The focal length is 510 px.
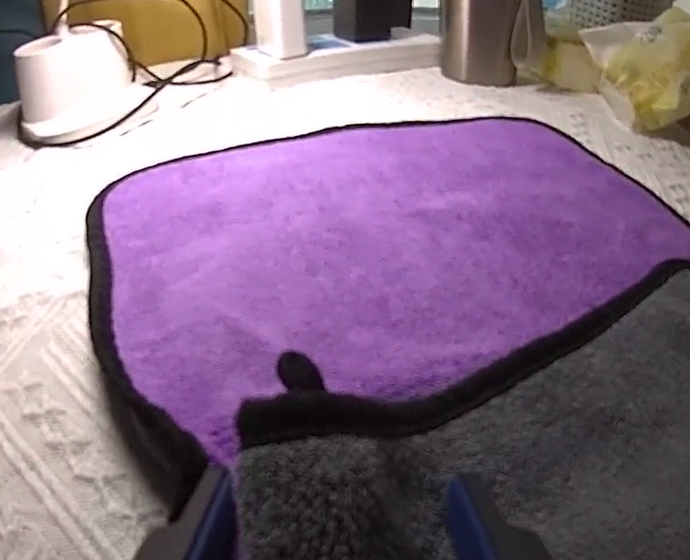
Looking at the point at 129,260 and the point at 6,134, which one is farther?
the point at 6,134

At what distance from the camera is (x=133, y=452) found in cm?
13.6

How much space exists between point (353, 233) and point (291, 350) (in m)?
0.072

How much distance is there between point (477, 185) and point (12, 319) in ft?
0.743

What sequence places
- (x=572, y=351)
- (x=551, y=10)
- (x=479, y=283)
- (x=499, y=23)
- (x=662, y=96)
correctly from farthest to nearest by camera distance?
1. (x=551, y=10)
2. (x=499, y=23)
3. (x=662, y=96)
4. (x=479, y=283)
5. (x=572, y=351)

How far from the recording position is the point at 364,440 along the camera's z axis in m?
0.095

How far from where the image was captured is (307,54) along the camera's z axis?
0.393 metres

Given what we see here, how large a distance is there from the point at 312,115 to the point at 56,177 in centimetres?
17.4

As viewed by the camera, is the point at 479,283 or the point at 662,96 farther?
the point at 662,96

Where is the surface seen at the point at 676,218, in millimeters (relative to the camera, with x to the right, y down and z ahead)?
(186, -42, 245)

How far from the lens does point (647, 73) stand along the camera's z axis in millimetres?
340

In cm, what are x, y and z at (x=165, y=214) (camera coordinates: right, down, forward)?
(-8.4, -3.3, 23.2)

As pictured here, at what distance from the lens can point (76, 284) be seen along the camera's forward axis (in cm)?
19.6

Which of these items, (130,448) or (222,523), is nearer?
(222,523)

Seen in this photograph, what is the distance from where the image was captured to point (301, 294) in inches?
7.30

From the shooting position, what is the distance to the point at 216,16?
1.344 ft

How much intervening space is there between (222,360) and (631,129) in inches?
14.66

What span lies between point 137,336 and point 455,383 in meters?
0.108

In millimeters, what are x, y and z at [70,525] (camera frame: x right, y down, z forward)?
(-77, 66, 115)

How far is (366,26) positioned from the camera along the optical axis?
0.415 m

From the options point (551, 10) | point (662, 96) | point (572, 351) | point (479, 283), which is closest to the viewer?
point (572, 351)

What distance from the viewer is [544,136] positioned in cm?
31.9

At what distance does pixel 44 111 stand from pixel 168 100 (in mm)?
102
